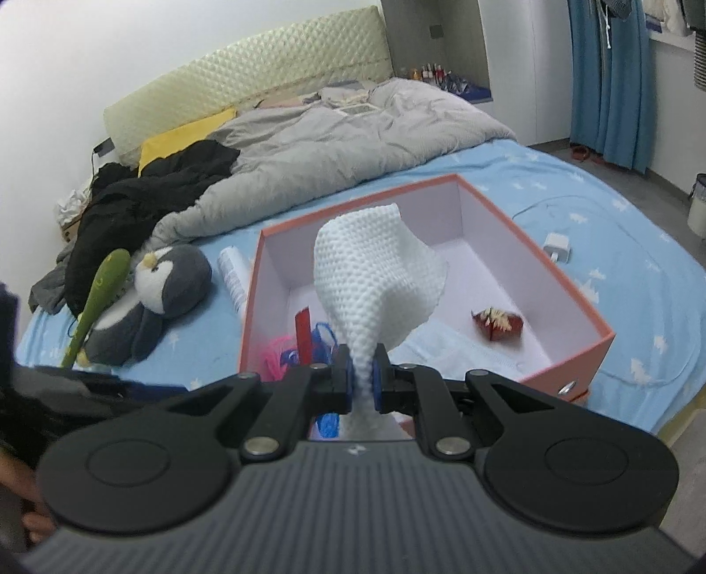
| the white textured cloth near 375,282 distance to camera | 0.141 metres |
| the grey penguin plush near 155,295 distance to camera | 0.476 metres |
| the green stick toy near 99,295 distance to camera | 0.435 metres |
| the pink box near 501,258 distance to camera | 0.391 metres |
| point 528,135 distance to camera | 1.763 metres |
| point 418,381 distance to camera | 0.089 metres |
